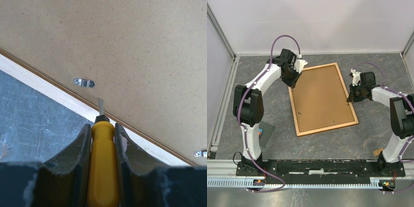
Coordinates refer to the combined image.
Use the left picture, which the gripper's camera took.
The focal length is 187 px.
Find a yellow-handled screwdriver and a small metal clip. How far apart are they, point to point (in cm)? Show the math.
Yellow-handled screwdriver: at (103, 164), depth ≈ 9.7 cm
Small metal clip: at (84, 82), depth ≈ 19.9 cm
Gap in the image plane ≈ 5.8 cm
Depth gap = 19.9 − 9.7 = 10.2 cm
Total distance = √(gap in the image plane² + depth gap²) = √(5.8² + 10.2²) = 11.7 cm
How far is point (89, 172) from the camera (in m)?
0.097
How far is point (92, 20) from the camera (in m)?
0.174
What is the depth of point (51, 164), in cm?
7.1
